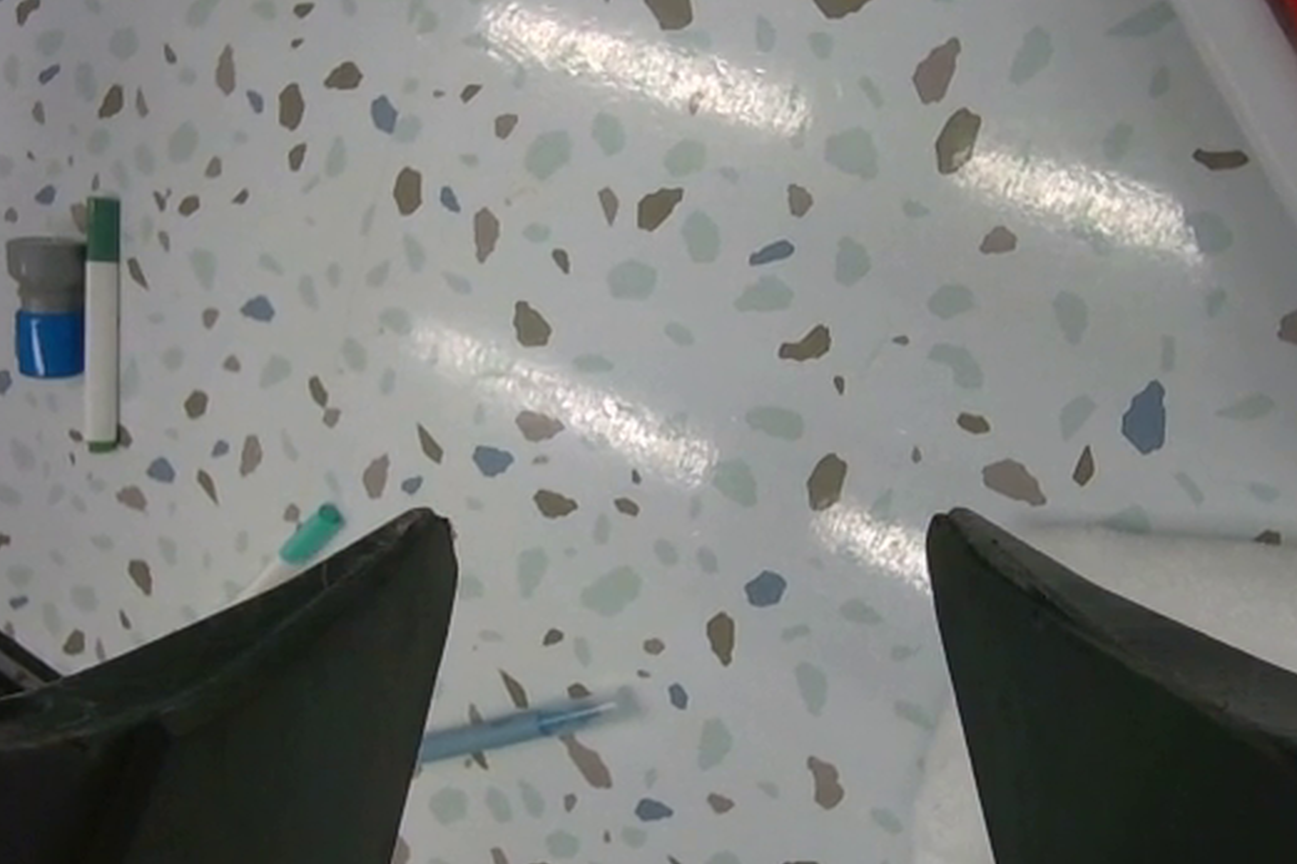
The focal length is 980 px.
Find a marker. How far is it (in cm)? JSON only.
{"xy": [105, 210], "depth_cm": 45.4}
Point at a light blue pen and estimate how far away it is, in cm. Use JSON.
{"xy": [558, 720], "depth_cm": 38.4}
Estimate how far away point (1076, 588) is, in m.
0.11
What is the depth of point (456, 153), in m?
0.38
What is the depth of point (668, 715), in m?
0.37
